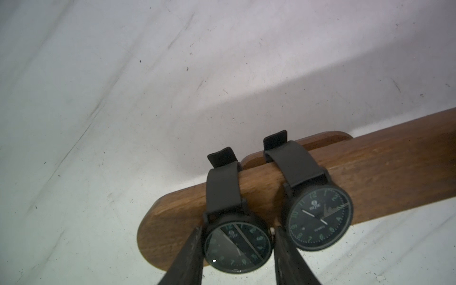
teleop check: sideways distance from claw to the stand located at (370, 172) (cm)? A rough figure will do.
7cm to the right

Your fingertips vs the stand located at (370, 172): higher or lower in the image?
Lower

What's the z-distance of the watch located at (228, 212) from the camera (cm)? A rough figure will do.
Approx. 8cm

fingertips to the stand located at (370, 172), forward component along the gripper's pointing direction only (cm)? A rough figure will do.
Approx. 1cm

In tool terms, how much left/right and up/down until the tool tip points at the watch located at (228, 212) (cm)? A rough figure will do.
0cm to the left and 2cm up

